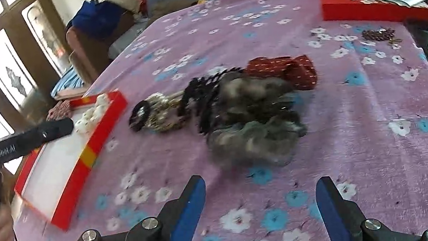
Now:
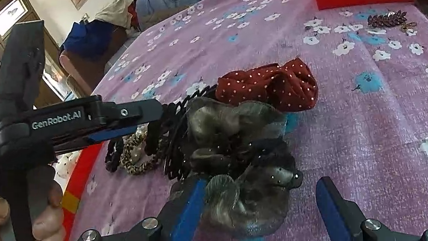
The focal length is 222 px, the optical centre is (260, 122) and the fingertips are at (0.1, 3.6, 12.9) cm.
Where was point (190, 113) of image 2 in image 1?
[224, 82]
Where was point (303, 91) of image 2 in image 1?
[308, 76]
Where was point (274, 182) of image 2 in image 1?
[288, 129]
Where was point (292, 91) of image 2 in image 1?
[300, 75]
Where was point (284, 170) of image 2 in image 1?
[295, 124]
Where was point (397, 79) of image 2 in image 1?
[377, 79]
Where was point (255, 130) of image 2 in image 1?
[275, 97]
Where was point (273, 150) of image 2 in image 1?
[289, 109]
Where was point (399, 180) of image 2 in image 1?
[371, 144]
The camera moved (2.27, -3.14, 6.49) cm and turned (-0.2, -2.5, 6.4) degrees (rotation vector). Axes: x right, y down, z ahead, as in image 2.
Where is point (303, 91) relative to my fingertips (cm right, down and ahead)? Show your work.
In image 1: (308, 76)
Lens distortion: small
Without the rotation = (308, 76) rotated by (0.2, 2.5, -6.4) degrees = (313, 69)
Disparity in y = 69 - 91 = -22 px
Pixels from centre = 69 - 122 = -53 px
Depth = (focal length × move down - pixels from centre × move ahead) / disparity = (222 × (-3.14) - (-53) × 6.49) / (-22) = (-697.08 - (-343.97)) / (-22) = -353.11 / (-22) = 16.1 cm
Right of the camera = (x - centre x) × depth / focal length = (303 - 260) × 16.1 / 222 = 3.1 cm
Down from the camera = (y - centre y) × depth / focal length = (91 - 122) × 16.1 / 222 = -2.2 cm
From the fingertips = (right, down, depth) - fingertips = (3.1, -2.2, 16.1) - (0.1, 3.6, 12.9) = (3.0, -5.8, 3.2) cm
If I closed now, would that point be between the fingertips? no
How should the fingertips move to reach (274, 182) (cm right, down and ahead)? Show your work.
In image 1: (288, 129)
Lens distortion: small
Without the rotation = (288, 129) rotated by (0.2, 2.5, -6.4) degrees = (298, 125)
Disparity in y = 125 - 182 = -57 px
Pixels from centre = 125 - 122 = 3 px
Depth = (focal length × move down - pixels from centre × move ahead) / disparity = (222 × (-3.14) - 3 × 6.49) / (-57) = (-697.08 - 19.47) / (-57) = -716.55 / (-57) = 12.6 cm
Right of the camera = (x - centre x) × depth / focal length = (274 - 260) × 12.6 / 222 = 0.8 cm
Down from the camera = (y - centre y) × depth / focal length = (182 - 122) × 12.6 / 222 = 3.4 cm
From the fingertips = (right, down, depth) - fingertips = (0.8, 3.4, 12.6) - (0.1, 3.6, 12.9) = (0.7, -0.2, -0.3) cm
If I closed now, would that point be between the fingertips? yes
